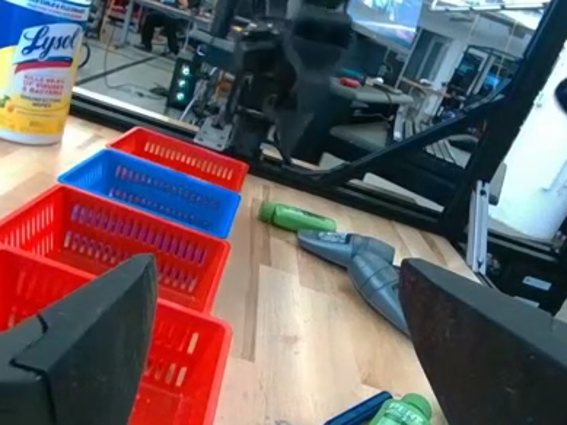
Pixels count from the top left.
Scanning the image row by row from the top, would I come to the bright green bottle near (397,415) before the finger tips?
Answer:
no
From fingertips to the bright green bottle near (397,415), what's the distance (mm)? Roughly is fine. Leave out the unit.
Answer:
215
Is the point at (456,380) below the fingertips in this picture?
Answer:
yes
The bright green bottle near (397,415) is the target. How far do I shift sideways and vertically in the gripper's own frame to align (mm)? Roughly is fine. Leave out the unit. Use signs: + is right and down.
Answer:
83, 160
